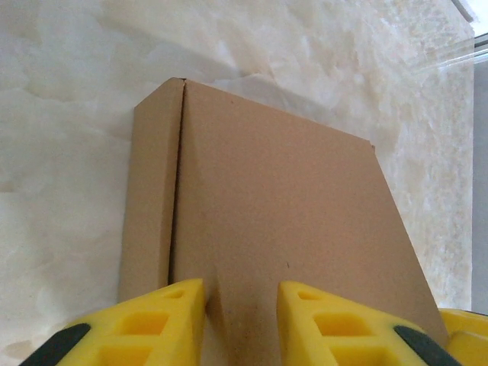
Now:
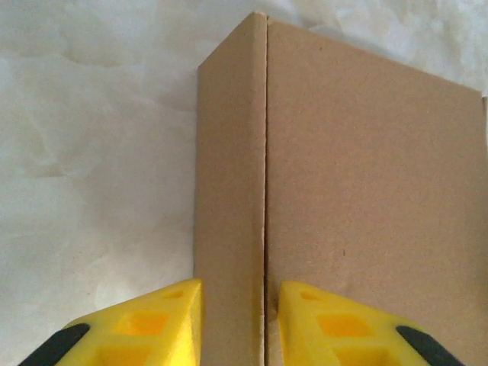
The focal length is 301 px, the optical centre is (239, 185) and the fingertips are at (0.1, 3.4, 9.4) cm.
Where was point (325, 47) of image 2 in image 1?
[235, 102]
